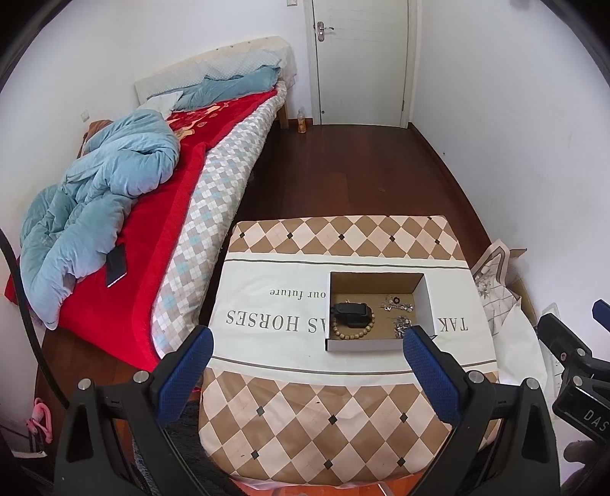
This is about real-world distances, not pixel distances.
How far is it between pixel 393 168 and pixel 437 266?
123.0 centimetres

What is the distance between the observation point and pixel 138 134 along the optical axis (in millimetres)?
605

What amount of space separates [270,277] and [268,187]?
1.057 m

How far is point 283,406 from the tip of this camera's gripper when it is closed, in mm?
289

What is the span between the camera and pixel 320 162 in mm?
1546

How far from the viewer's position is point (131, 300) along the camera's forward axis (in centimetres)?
40.3

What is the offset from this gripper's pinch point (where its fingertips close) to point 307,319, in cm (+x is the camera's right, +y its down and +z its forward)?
(0.3, 7.7, 29.3)

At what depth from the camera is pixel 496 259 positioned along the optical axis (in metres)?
0.627

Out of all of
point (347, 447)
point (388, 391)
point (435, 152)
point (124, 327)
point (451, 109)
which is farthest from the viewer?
point (435, 152)

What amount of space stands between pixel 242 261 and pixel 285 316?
0.168 m

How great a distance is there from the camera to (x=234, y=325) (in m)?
0.421

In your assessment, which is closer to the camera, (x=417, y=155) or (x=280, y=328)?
(x=280, y=328)

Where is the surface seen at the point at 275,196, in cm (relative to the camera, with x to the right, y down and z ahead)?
(-18.7, -37.1, 134.8)

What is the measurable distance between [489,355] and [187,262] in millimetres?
701

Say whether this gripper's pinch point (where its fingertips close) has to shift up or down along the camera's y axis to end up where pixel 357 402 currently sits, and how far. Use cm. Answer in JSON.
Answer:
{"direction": "down", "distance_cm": 20.0}

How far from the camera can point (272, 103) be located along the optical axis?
1215mm

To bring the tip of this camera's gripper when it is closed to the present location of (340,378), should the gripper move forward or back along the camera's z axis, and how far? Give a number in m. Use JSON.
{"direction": "forward", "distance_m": 0.222}

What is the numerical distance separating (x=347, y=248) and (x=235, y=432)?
43.5 centimetres

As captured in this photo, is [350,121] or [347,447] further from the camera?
[350,121]

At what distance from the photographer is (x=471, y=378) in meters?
0.062

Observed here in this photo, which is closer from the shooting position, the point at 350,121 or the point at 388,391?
the point at 388,391

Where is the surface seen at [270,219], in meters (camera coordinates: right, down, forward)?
(-0.196, -0.212, 1.234)

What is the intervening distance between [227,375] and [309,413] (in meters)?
0.159

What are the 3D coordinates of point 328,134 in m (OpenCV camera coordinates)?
(0.194, -1.080, 1.834)

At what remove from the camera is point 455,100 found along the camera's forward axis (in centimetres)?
101.9

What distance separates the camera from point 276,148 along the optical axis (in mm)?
1727

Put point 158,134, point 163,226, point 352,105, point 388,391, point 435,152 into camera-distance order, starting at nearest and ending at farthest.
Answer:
point 388,391
point 163,226
point 158,134
point 435,152
point 352,105
